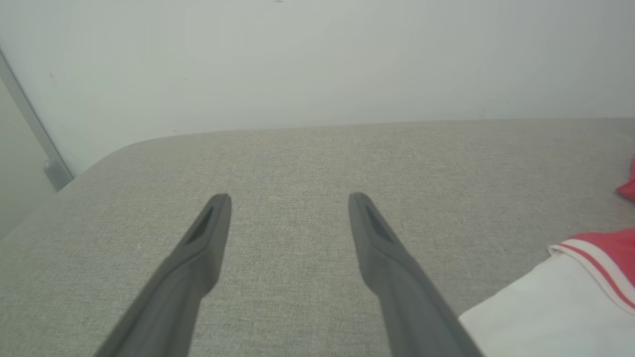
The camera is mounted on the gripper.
Operator: What is the depth value of the point at column 470, row 198?
A. 13.3 centimeters
B. 27.1 centimeters
C. 55.5 centimeters
Robot: B
Operator: What is the depth value of the point at column 30, row 123?
A. 34.1 centimeters
B. 63.9 centimeters
C. 9.7 centimeters
D. 18.2 centimeters
Robot: B
Operator: What is the depth value of the point at column 41, row 261?
A. 48.2 centimeters
B. 24.9 centimeters
Robot: B
Operator: What is the depth value of the point at column 480, row 44?
A. 113.3 centimeters
B. 52.8 centimeters
Robot: B
